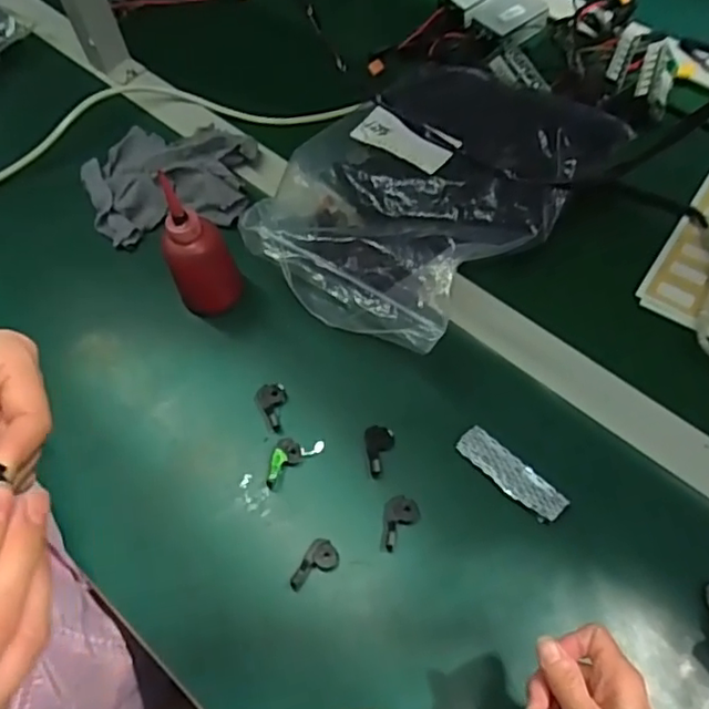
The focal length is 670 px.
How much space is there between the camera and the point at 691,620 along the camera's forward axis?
0.519m

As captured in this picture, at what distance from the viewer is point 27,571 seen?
0.247m

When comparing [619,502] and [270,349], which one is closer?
[619,502]

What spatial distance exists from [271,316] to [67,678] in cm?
35.6

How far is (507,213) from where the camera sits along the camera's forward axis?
26.35 inches

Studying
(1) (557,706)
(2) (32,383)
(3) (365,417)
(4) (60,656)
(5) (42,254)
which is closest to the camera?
(2) (32,383)

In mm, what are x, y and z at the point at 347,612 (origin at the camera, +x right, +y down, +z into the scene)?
(-6, 212, 550)

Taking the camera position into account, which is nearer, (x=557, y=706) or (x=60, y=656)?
(x=557, y=706)

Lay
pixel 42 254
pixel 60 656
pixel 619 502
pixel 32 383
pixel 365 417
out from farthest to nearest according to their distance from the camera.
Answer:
pixel 42 254
pixel 365 417
pixel 619 502
pixel 60 656
pixel 32 383

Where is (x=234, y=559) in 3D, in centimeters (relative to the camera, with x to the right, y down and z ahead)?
(-10.5, 18.0, 58.6)

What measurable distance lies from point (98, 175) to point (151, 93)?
16.1 centimetres

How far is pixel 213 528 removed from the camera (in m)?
0.597

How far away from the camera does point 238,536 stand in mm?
589

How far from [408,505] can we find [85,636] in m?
0.277

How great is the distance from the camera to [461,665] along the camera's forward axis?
52.0 centimetres

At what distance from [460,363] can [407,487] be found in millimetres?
124

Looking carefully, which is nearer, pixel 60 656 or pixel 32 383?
pixel 32 383

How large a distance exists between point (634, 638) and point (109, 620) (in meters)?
0.427

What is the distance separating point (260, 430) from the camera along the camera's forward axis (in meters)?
0.615

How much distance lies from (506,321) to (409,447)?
15.7 cm

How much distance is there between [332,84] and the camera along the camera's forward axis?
2.750 ft

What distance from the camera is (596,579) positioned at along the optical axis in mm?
534

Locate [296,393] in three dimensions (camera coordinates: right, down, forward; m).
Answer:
(-0.055, 0.037, 0.636)
